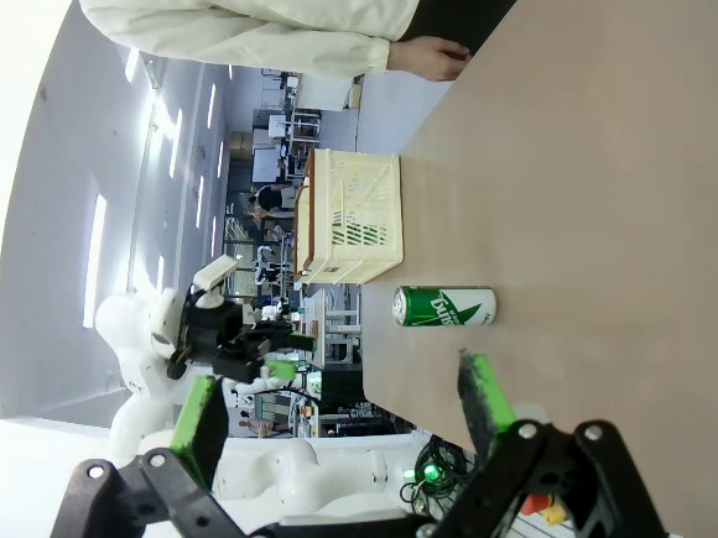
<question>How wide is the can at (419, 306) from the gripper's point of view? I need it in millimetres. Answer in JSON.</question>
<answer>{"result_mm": 48}</answer>
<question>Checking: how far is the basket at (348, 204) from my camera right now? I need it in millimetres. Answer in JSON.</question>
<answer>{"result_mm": 951}</answer>
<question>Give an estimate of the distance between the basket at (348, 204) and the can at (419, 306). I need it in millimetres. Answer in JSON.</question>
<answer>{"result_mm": 438}</answer>
